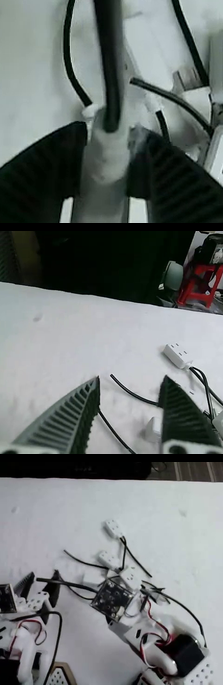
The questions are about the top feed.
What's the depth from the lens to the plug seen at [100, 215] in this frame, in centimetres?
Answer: around 11.8 centimetres
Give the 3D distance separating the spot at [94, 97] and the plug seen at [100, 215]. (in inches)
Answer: around 6.7 inches
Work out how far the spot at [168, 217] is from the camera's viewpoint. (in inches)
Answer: around 3.9 inches
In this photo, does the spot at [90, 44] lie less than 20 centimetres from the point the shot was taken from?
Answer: no
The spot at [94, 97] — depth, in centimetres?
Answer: around 28.4 centimetres
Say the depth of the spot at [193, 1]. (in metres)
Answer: around 0.319 metres
